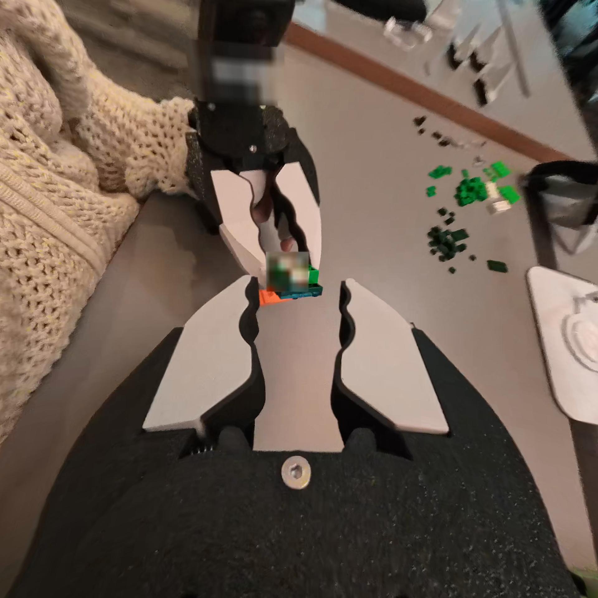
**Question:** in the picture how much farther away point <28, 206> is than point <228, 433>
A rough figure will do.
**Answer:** ~0.08 m

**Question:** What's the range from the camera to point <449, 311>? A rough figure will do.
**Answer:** ~0.33 m

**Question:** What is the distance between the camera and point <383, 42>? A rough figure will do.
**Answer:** ~0.46 m

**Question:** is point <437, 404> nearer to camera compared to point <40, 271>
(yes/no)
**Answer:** yes

